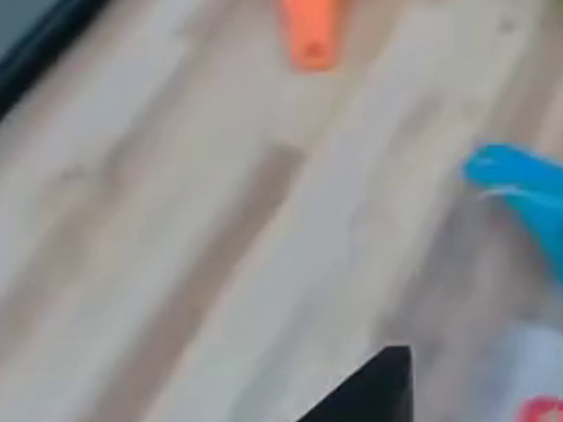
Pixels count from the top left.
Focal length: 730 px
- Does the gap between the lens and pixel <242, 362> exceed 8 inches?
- Yes.
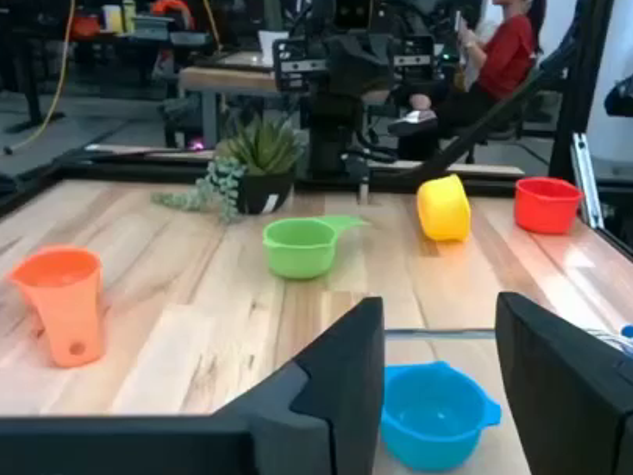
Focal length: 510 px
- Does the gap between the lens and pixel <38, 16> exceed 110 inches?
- Yes.
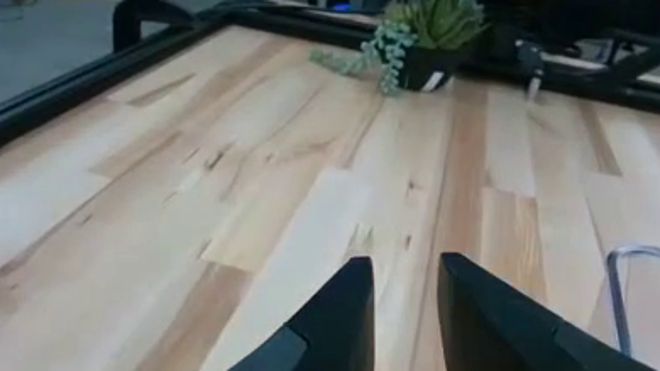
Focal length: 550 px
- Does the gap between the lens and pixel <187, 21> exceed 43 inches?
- No.
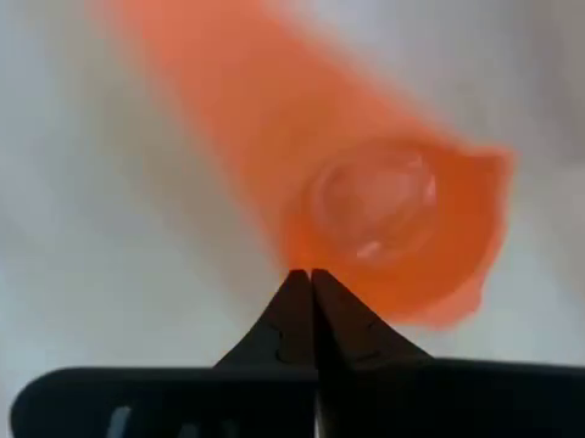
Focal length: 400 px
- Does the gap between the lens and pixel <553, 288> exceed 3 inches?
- Yes.
